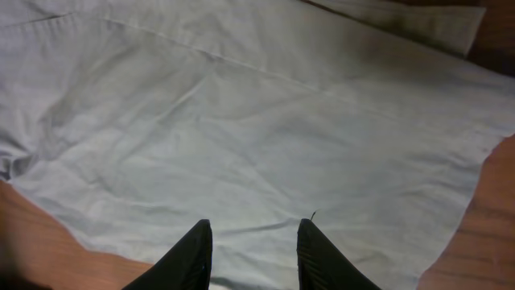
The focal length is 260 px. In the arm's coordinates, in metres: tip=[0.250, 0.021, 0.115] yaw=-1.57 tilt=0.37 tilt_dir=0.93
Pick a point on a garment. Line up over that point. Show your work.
Garment: at (242, 113)
Spot straight below the gripper: (302, 156)
Gap right in the image ≈ -0.051 m
Gap up in the image ≈ 0.033 m
Image right, in the arm's axes = (cos(yaw), sin(yaw)) = (cos(-1.57), sin(-1.57)) = (0.001, -1.000)
Image up, in the arm's axes = (-sin(yaw), cos(yaw)) = (1.000, 0.001)
Move = gap right · image right + gap up · image up = -0.051 · (0.001, -1.000) + 0.033 · (1.000, 0.001) = (0.033, 0.051) m
Goal = tip + move = (0.250, 0.021) + (0.033, 0.051) = (0.283, 0.072) m
Length of the move = √(0.033² + 0.051²) = 0.061 m
Lined up already (within 0.02 m)? 0.061 ≥ 0.02, so no
